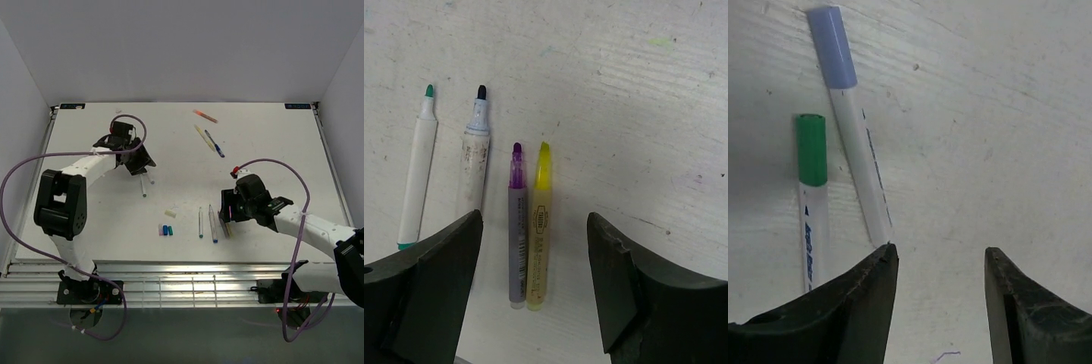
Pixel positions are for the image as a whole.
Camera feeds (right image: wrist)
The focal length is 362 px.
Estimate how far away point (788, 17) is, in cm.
14.0
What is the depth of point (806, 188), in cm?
16.4
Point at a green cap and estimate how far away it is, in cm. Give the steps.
Location: (810, 150)
Endpoints: (810, 114), (813, 186)
Span in pixels = √((813 - 810)² + (186 - 114)²) = 72 px
Actual span ≈ 3.2 cm
Depth = focal length · actual span / span in pixels = 362 · 3.2 / 72 = 16.1 cm
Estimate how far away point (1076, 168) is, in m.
0.267
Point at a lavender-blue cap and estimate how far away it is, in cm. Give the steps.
Location: (832, 46)
Endpoints: (816, 52), (847, 44)
Span in pixels = √((847 - 816)² + (52 - 44)²) = 32 px
Actual span ≈ 1.3 cm
Depth = focal length · actual span / span in pixels = 362 · 1.3 / 32 = 14.7 cm
